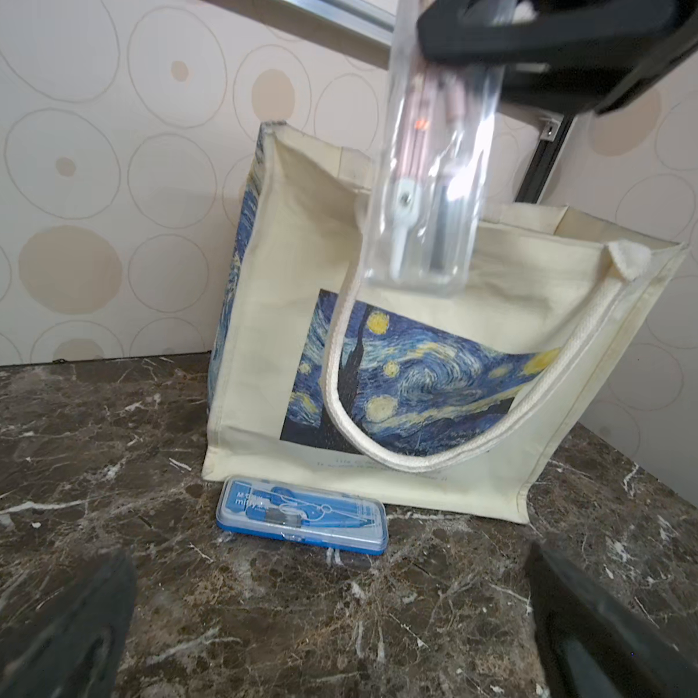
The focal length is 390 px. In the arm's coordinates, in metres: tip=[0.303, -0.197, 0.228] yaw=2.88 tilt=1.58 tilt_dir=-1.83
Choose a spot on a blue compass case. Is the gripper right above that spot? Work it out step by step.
Blue compass case: pixel (300, 513)
Going straight down, the gripper lands: below the picture
Gap right in the picture ≈ 0.020 m
Gap up in the picture ≈ 0.196 m
Picture right, in the arm's axes = (cos(yaw), sin(yaw)) = (cos(2.88), sin(2.88)) = (-0.966, 0.259)
Picture up, in the arm's axes = (-sin(yaw), cos(yaw)) = (-0.259, -0.966)
Move = gap right × picture right + gap up × picture up = 0.020 × (-0.966, 0.259) + 0.196 × (-0.259, -0.966) = (-0.070, -0.184) m
Goal = tip + move = (0.303, -0.197) + (-0.070, -0.184) = (0.233, -0.381) m
Distance to move = √((-0.070)² + (-0.184)²) = 0.197 m
Lined up (within 0.02 m)? 0.197 ≥ 0.02, so no
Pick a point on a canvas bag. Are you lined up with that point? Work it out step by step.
Canvas bag: pixel (531, 289)
Going straight down, the gripper lands: below the picture
Gap right in the picture ≈ 0.145 m
Gap up in the picture ≈ 0.212 m
Picture right, in the arm's axes = (cos(yaw), sin(yaw)) = (cos(2.88), sin(2.88)) = (-0.966, 0.259)
Picture up, in the arm's axes = (-sin(yaw), cos(yaw)) = (-0.259, -0.966)
Move = gap right × picture right + gap up × picture up = 0.145 × (-0.966, 0.259) + 0.212 × (-0.259, -0.966) = (-0.195, -0.167) m
Goal = tip + move = (0.303, -0.197) + (-0.195, -0.167) = (0.108, -0.364) m
Distance to move = √((-0.195)² + (-0.167)²) = 0.257 m
Lined up (within 0.02 m)? 0.257 ≥ 0.02, so no
